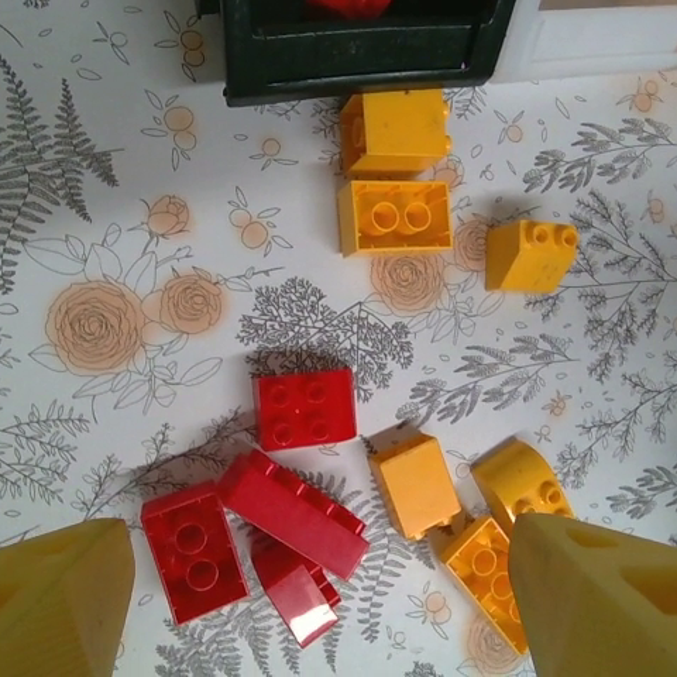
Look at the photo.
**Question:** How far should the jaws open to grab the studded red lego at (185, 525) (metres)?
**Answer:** 0.031 metres

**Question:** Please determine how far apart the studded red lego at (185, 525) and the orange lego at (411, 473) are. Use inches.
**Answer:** 4.1 inches

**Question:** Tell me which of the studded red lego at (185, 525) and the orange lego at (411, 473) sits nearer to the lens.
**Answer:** The studded red lego

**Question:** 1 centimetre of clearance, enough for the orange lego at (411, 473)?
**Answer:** No

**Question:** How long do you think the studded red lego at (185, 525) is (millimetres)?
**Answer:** 51 millimetres

